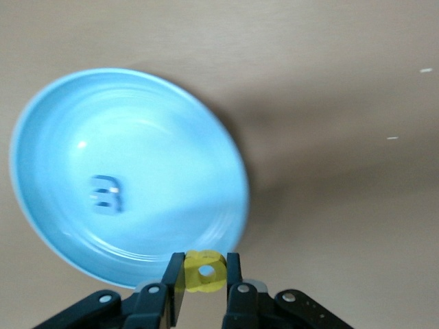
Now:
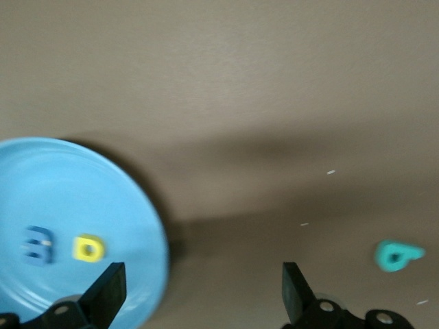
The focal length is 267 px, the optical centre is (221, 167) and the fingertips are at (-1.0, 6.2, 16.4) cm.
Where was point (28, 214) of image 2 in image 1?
[92, 162]
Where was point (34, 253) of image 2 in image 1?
[103, 202]
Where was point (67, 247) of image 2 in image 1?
[137, 194]
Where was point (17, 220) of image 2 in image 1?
[82, 169]
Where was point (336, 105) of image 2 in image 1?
out of view
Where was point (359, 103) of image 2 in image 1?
out of view
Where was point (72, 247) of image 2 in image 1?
[141, 192]
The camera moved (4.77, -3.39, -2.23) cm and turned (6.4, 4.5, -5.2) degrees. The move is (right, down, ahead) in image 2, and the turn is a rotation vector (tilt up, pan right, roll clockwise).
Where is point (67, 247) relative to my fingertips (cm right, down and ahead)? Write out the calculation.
In image 1: (137, 194)
Lens distortion: small
With the camera's turn undone = (137, 194) rotated by (-6.4, -4.5, 5.2) degrees = (108, 217)
Disparity in x = 108 - 67 = 41 px
Pixels from centre = 108 - 221 = -113 px
Depth = (focal length * move right - pixels from centre * move ahead) / disparity = (267 * 4.77 - (-113) * (-2.23)) / 41 = (1273.59 - 251.99) / 41 = 1021.6 / 41 = 24.9 cm
Right of the camera ~ -14.6 cm
Down from the camera ~ 7.6 cm
Offset = (right, down, depth) - fingertips = (-14.6, 7.6, 24.9) - (-1.0, 6.2, 16.4) = (-13.6, 1.4, 8.5) cm
If I closed now, would that point be between the fingertips? no
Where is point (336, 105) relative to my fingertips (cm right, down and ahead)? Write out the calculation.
In image 1: out of view, so can't triangulate
Estimated depth ~ 20.8 cm
Right of the camera = (x - centre x) * depth / focal length = (336 - 221) * 20.8 / 267 = 9.0 cm
Down from the camera = (y - centre y) * depth / focal length = (105 - 167) * 20.8 / 267 = -4.8 cm
Offset = (right, down, depth) - fingertips = (9.0, -4.8, 20.8) - (-1.0, 6.2, 16.4) = (10.0, -11.0, 4.4) cm
If I closed now, would that point be between the fingertips? no
